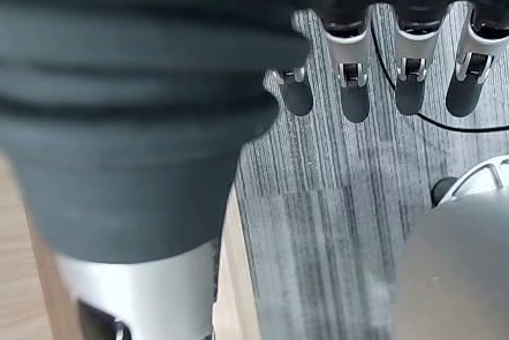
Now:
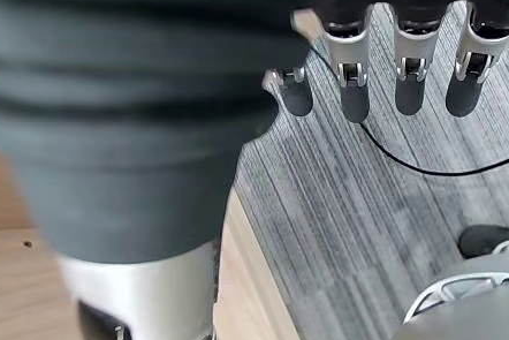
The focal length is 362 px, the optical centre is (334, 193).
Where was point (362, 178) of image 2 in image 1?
hidden
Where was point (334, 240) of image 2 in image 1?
[310, 151]
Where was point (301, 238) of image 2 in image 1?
[276, 139]
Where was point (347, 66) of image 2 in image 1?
on the gripper
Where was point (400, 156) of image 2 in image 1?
hidden
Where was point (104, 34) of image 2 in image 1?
on the gripper
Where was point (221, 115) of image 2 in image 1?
on the gripper
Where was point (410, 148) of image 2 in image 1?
hidden
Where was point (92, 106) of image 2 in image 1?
on the gripper
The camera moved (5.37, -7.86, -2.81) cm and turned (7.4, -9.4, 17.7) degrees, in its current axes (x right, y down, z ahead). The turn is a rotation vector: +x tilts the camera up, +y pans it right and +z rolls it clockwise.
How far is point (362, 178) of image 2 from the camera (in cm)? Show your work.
Same point in image 1: hidden, so can't triangulate
Estimated depth ≈ 64.8 cm
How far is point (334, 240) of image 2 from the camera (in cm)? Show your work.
Same point in image 1: (310, 151)
Lens distortion: small
Corrected for the turn = (310, 151) rotated by (-7.4, 9.4, -17.7) degrees = (364, 197)
Disparity in y = 197 − 240 = -43 px
Pixels from centre = 197 − 193 = 4 px
Depth = (focal length × move down − pixels from centre × move ahead) / disparity = (362 × (-7.86) − 4 × (-2.81)) / (-43) = (-2845.32 − (-11.24)) / (-43) = -2834.08 / (-43) = 65.9 cm
